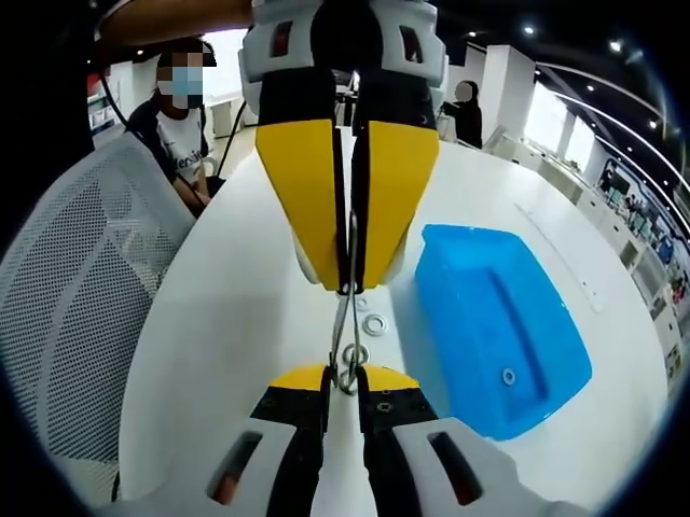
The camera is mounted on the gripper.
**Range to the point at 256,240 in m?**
About 0.226 metres.

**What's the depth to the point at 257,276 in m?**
About 0.193 metres.

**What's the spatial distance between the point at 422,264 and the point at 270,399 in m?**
About 0.156 metres.

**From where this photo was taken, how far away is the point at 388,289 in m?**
About 0.197 metres.

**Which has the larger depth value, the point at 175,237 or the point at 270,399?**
The point at 175,237.

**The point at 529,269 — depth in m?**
About 0.170 metres.

